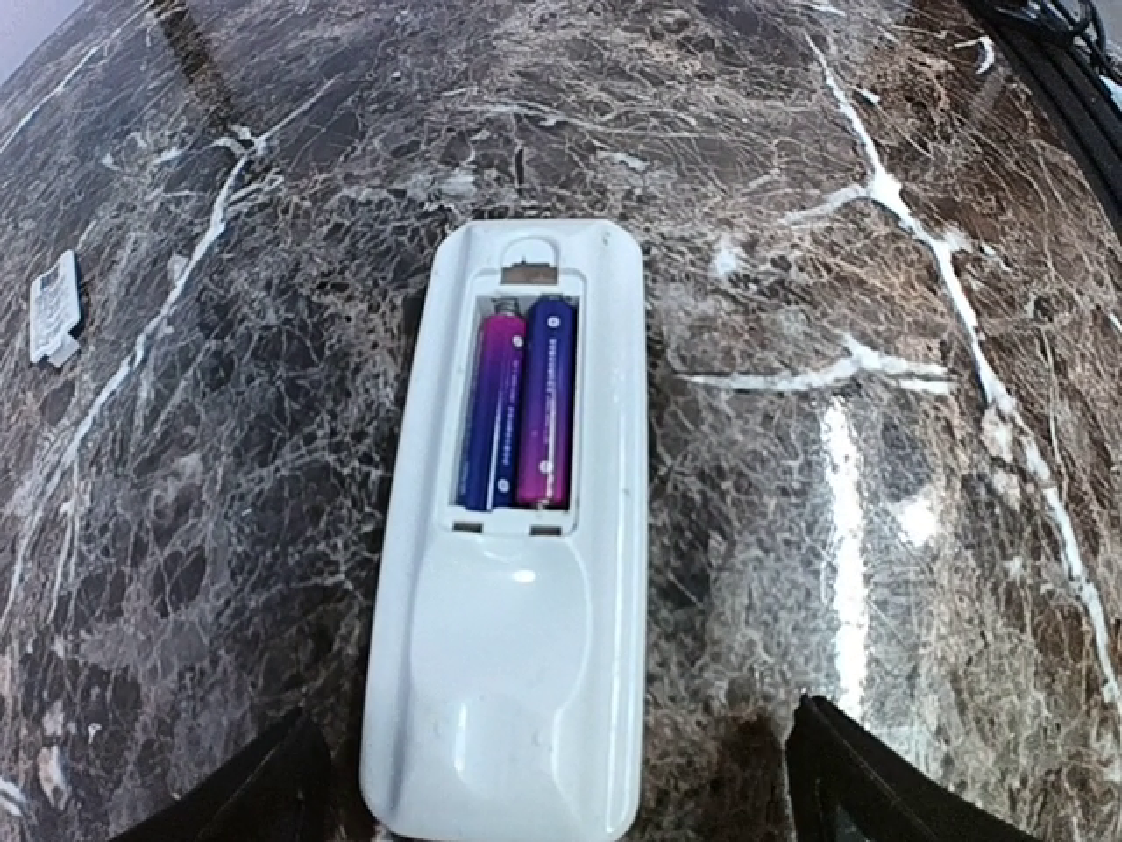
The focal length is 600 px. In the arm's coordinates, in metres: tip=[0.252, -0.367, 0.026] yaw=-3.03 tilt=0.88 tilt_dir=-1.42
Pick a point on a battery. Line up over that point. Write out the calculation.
Battery: at (551, 320)
Going straight down, the gripper lands at: (560, 741)
Offset right in the image ~ 0.000 m
Offset up in the image ~ 0.080 m
Image right, in the arm's axes = (cos(yaw), sin(yaw)) = (cos(-3.03), sin(-3.03)) = (-0.994, -0.111)
Image up, in the arm's axes = (-sin(yaw), cos(yaw)) = (0.111, -0.994)
Move = offset right * image right + offset up * image up = 0.000 * (-0.994, -0.111) + 0.080 * (0.111, -0.994) = (0.009, -0.080) m
Goal = tip + move = (0.252, -0.367) + (0.009, -0.080) = (0.261, -0.447) m
Distance to move = sqrt(0.009**2 + (-0.080)**2) = 0.081 m
Lined up before moving (within 0.02 m)? 0.081 >= 0.02, so no
